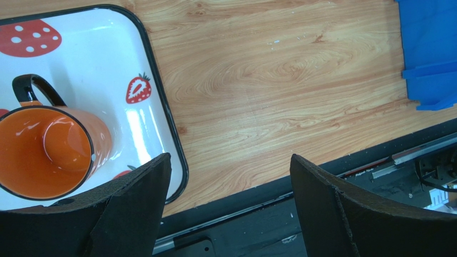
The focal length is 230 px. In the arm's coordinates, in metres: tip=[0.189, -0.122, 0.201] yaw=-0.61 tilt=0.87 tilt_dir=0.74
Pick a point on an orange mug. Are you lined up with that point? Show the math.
Orange mug: pixel (56, 142)
Where the gripper would land, going straight down: (198, 138)
Offset right in the image ≈ -0.177 m
Offset up in the image ≈ -0.003 m
Image right, in the arm's axes = (cos(yaw), sin(yaw)) = (cos(-0.61), sin(-0.61)) = (0.820, -0.573)
Image up, in the arm's axes = (-sin(yaw), cos(yaw)) = (0.573, 0.820)
Move = offset right * image right + offset up * image up = -0.177 * (0.820, -0.573) + (-0.003) * (0.573, 0.820) = (-0.147, 0.099) m
Target = tip + move = (0.189, -0.122) + (-0.147, 0.099) = (0.042, -0.023) m
Length of the move = sqrt((-0.147)^2 + 0.099^2) = 0.177 m
Lined up (within 0.02 m)? 0.177 >= 0.02, so no
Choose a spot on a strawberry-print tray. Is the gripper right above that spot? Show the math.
Strawberry-print tray: pixel (81, 46)
Where the gripper would land, going straight down: (198, 138)
Offset right in the image ≈ -0.148 m
Offset up in the image ≈ 0.116 m
Image right, in the arm's axes = (cos(yaw), sin(yaw)) = (cos(-0.61), sin(-0.61)) = (0.820, -0.573)
Image up, in the arm's axes = (-sin(yaw), cos(yaw)) = (0.573, 0.820)
Move = offset right * image right + offset up * image up = -0.148 * (0.820, -0.573) + 0.116 * (0.573, 0.820) = (-0.055, 0.180) m
Target = tip + move = (0.189, -0.122) + (-0.055, 0.180) = (0.134, 0.058) m
Length of the move = sqrt((-0.055)^2 + 0.180^2) = 0.188 m
Lined up (within 0.02 m)? 0.188 >= 0.02, so no
